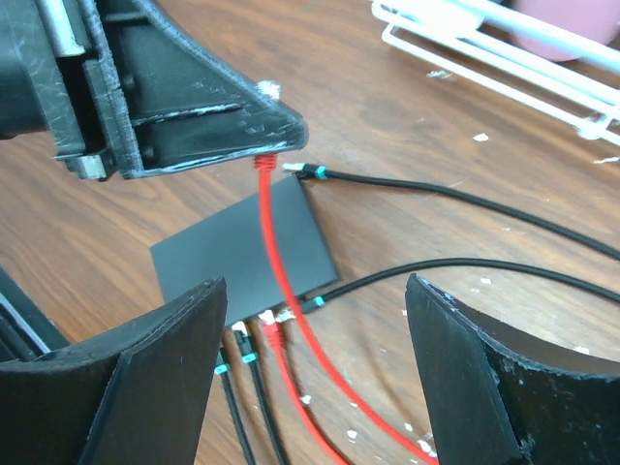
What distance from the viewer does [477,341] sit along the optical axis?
0.088 meters

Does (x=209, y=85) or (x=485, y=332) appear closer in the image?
(x=485, y=332)

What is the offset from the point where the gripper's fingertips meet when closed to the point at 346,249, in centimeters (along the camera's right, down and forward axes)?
(2.7, -0.8, 18.7)

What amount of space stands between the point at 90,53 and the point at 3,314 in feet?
1.420

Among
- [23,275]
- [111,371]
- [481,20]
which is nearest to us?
[111,371]

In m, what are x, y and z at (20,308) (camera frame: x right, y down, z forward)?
(-0.339, 0.080, 0.430)

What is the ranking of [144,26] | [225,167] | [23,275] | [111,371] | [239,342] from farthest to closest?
1. [23,275]
2. [225,167]
3. [239,342]
4. [144,26]
5. [111,371]

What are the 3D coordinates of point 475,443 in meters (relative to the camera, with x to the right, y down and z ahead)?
(0.034, 0.045, 0.083)

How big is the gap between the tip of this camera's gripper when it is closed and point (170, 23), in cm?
11.8

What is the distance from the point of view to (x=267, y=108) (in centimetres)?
17.5

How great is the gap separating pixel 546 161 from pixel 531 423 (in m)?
0.299

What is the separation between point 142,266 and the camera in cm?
39.2

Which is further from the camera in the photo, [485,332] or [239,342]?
[239,342]

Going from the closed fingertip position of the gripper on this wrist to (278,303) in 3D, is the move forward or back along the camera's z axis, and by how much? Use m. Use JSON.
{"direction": "forward", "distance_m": 0.170}

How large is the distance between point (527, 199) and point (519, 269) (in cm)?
5.8

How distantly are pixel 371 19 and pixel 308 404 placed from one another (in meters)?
0.361

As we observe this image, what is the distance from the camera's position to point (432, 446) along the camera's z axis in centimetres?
29.3

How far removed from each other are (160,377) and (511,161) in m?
0.312

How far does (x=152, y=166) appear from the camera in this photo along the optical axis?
0.554 ft

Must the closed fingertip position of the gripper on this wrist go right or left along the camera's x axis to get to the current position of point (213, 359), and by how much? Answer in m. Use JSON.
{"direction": "left", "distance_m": 0.034}

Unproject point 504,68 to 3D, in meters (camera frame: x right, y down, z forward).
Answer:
(0.151, -0.138, 0.305)

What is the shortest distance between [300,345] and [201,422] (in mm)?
219

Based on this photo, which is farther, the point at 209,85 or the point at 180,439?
the point at 209,85

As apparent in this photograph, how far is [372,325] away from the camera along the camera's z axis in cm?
32.0

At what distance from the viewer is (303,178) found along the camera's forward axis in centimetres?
35.2

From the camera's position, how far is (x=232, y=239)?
340 mm

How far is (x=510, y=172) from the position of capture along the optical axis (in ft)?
1.016
